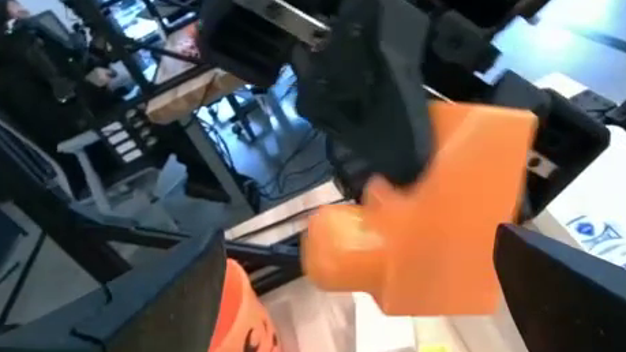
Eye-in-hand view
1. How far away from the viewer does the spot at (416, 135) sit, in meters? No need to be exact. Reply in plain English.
The spot at (416, 135) has a depth from the camera of 0.12 m.
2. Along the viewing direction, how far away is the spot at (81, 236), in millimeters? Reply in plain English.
The spot at (81, 236) is at a depth of 551 mm.
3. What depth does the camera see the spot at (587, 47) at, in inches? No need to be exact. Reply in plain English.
The camera is separated from the spot at (587, 47) by 91 in.
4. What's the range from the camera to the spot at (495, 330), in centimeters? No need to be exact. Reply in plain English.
The distance between the lens and the spot at (495, 330) is 48 cm.
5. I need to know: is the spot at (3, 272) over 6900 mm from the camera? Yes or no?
No
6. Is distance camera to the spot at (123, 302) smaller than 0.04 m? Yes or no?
No
